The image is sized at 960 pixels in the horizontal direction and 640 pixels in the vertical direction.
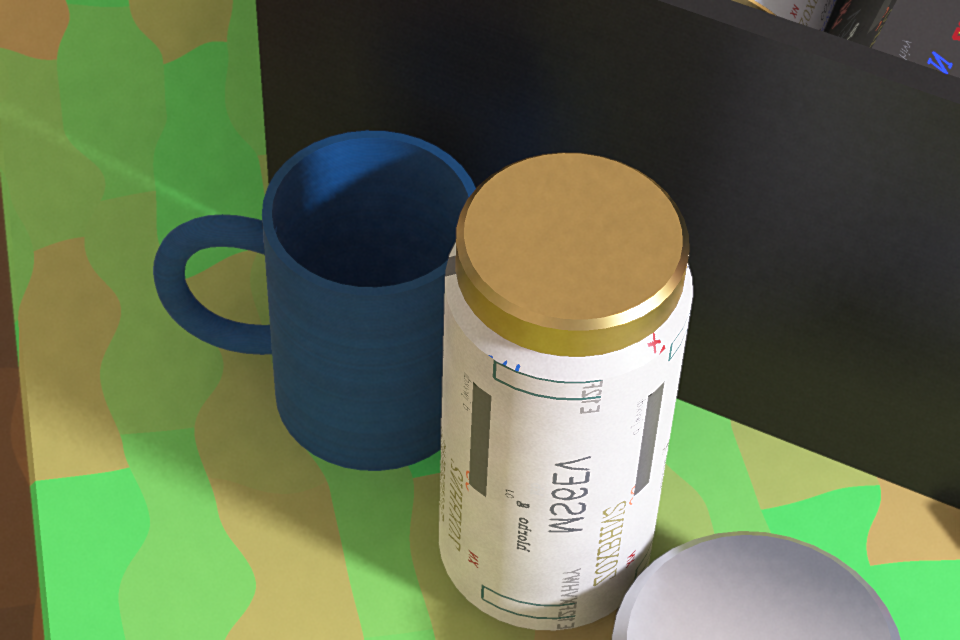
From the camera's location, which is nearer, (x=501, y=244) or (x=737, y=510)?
(x=501, y=244)

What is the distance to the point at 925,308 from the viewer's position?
0.652 m

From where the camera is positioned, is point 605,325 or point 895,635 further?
point 895,635

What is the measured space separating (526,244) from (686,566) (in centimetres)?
13.0

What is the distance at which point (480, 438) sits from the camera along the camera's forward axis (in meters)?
0.611

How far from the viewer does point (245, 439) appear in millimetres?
723

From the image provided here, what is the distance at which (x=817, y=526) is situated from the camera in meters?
0.708

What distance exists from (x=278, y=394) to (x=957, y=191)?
0.232 metres

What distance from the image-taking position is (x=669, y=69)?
0.628m

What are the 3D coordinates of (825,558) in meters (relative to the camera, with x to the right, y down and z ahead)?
(0.102, 0.071, 0.659)

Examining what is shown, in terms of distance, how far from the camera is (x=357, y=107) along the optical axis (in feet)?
2.303

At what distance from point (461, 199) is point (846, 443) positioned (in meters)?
0.149

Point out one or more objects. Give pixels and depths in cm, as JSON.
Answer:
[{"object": "jar", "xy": [559, 386], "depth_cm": 57.8}]

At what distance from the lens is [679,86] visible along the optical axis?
631 mm

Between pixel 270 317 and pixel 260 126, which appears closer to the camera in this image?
pixel 270 317

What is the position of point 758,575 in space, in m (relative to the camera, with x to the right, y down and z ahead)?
(0.082, 0.075, 0.655)

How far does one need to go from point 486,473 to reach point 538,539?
29 mm

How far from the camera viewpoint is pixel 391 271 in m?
0.734
